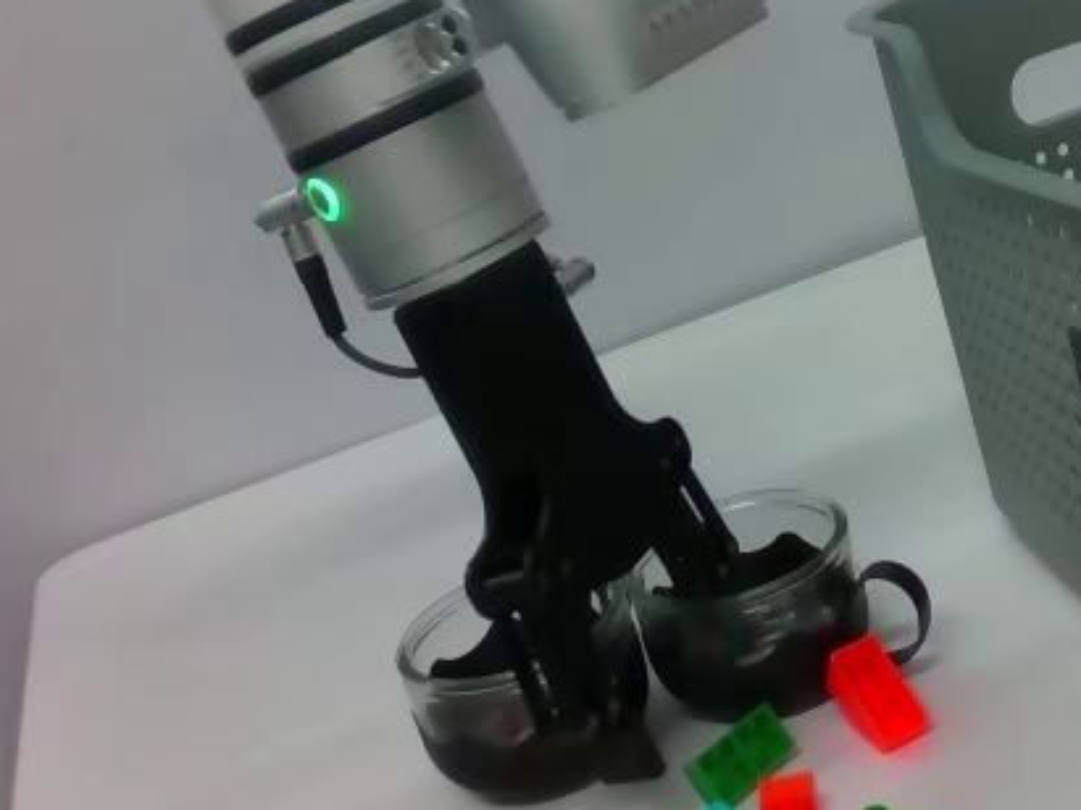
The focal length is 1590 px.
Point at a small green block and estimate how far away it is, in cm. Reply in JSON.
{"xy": [753, 748], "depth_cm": 49.6}
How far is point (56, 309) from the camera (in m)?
0.840
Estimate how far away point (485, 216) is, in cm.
45.6
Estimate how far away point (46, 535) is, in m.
0.861
